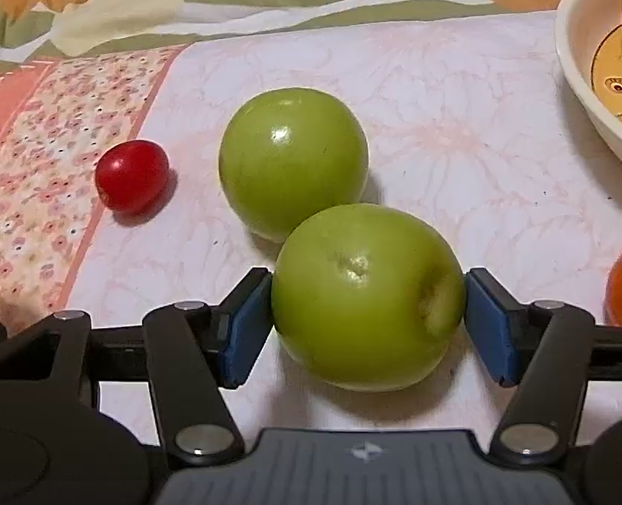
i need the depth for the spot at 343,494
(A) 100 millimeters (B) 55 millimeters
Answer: (B)
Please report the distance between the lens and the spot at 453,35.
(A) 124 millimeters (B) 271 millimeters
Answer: (B)
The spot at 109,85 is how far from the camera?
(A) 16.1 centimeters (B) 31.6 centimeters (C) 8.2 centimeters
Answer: (B)
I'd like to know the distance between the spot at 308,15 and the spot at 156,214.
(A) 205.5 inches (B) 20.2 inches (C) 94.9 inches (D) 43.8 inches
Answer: (B)
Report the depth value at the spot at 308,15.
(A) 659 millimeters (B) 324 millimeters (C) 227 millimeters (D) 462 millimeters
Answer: (A)
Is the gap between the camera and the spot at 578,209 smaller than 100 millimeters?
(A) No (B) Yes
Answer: (A)
